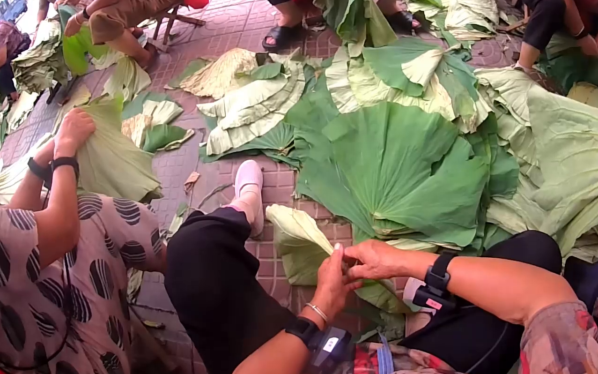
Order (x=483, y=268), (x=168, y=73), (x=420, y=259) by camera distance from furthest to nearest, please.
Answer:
(x=168, y=73) → (x=420, y=259) → (x=483, y=268)

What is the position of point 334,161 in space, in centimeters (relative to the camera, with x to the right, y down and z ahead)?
(10.0, -7.2, 80.6)

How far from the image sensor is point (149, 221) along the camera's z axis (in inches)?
22.23

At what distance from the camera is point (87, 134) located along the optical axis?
51.3 cm

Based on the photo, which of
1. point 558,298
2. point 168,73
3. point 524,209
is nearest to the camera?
point 558,298

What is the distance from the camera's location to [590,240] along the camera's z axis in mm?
551

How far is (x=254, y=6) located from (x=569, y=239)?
1.603 meters

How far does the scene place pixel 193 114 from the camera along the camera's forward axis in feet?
3.347

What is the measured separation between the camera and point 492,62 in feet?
3.046

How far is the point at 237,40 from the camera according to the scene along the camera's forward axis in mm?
1166

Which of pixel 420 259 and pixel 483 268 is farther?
pixel 420 259

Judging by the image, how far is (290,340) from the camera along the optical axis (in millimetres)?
366

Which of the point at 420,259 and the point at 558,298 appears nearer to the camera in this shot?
the point at 558,298

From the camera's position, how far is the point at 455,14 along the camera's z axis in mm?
1013

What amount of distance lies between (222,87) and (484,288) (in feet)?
3.413

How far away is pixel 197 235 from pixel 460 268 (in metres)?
0.359

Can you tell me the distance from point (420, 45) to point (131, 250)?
1.012 metres

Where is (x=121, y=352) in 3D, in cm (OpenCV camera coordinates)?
(-36.0, 32.3, 41.5)

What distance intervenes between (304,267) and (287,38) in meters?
0.931

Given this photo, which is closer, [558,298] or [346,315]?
[558,298]

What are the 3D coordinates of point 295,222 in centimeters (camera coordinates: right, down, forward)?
(-0.8, 7.5, 60.2)

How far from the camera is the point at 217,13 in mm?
1282

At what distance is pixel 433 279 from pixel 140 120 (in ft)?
3.609
